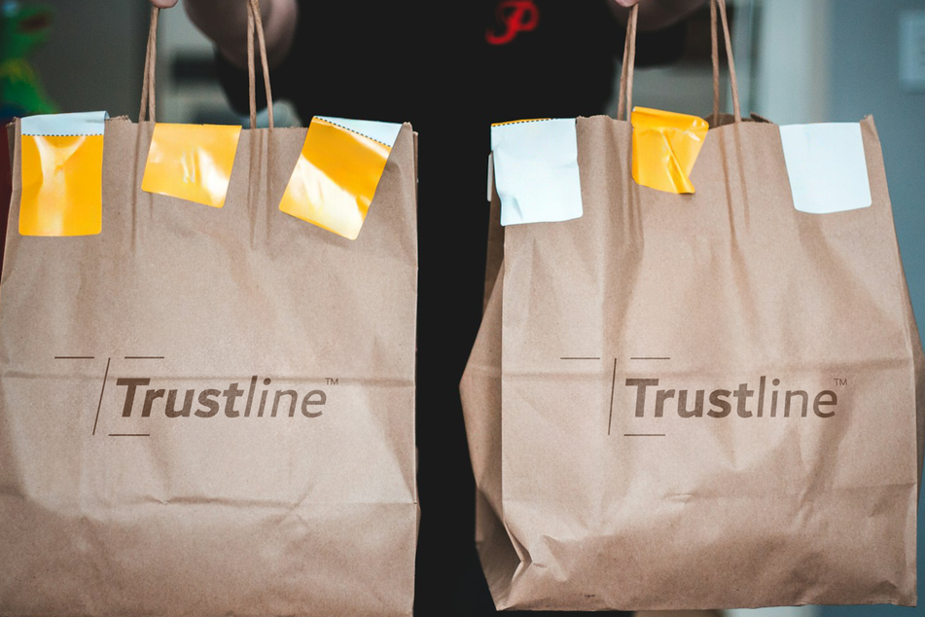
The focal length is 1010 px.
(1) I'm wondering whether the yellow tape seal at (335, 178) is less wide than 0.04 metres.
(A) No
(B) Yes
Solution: (A) No
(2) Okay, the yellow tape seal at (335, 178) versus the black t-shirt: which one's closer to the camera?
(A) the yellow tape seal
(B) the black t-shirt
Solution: (A) the yellow tape seal
